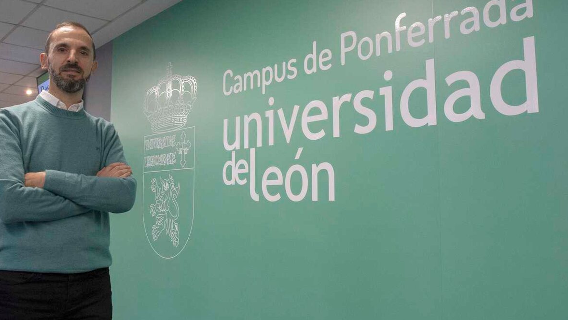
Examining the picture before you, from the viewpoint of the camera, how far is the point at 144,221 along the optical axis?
3.85 m

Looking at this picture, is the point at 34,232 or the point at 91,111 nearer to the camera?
the point at 34,232

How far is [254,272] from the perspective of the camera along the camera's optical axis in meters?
2.80

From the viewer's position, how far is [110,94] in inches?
176

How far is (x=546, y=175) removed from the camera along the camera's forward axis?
172 cm

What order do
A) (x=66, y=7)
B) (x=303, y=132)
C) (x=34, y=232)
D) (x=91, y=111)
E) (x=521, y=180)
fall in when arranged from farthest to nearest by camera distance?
(x=91, y=111)
(x=66, y=7)
(x=303, y=132)
(x=521, y=180)
(x=34, y=232)

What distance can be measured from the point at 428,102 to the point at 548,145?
20.5 inches

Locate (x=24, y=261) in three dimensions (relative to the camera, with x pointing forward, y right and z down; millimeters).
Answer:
(1317, -747, 292)

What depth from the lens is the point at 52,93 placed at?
152 cm

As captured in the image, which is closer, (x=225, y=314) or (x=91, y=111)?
(x=225, y=314)

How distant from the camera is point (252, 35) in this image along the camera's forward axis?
9.76 ft

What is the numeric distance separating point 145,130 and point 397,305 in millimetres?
2659

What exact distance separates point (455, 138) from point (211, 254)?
1.85 meters

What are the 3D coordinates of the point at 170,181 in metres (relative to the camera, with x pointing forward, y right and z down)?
(3.57, -0.88, 0.17)

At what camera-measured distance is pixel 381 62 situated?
224 cm

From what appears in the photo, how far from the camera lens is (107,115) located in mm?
4470

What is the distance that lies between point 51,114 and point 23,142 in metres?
0.12

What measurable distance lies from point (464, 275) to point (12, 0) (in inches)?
148

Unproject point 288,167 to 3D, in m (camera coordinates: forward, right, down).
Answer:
(2.63, 0.02, 0.05)

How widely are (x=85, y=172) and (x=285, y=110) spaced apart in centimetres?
137

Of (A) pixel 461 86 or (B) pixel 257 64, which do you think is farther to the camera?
(B) pixel 257 64

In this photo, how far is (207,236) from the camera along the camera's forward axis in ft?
10.4

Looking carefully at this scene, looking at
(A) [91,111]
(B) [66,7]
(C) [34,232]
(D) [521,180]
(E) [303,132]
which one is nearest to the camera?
(C) [34,232]
